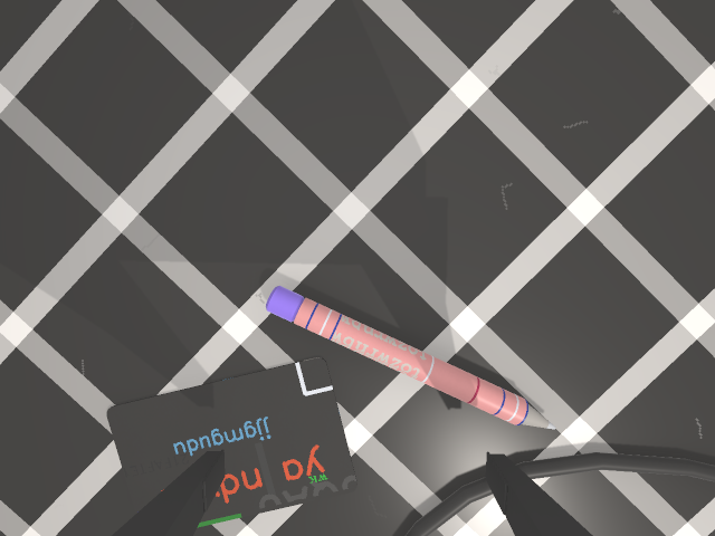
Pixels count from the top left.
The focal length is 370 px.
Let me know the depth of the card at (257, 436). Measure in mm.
138
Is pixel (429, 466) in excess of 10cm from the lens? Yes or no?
yes
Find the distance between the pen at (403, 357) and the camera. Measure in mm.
127
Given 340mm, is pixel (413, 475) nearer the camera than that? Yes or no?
yes
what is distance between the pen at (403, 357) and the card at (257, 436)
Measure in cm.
6.4
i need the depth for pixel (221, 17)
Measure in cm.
12.9
